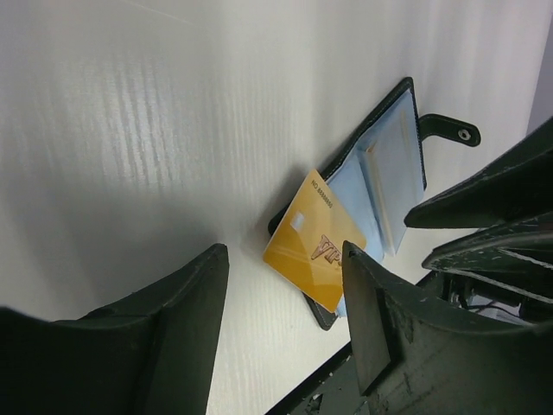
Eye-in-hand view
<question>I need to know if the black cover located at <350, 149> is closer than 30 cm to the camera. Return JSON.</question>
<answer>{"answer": true}</answer>
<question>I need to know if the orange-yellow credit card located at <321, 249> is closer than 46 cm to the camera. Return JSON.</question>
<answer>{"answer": true}</answer>
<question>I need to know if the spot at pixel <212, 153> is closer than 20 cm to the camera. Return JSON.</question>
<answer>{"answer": true}</answer>
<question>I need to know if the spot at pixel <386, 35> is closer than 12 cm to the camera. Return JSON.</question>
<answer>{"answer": false}</answer>
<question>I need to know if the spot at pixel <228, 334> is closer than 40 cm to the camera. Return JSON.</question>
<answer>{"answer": true}</answer>
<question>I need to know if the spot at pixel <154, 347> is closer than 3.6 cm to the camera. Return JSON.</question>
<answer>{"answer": false}</answer>
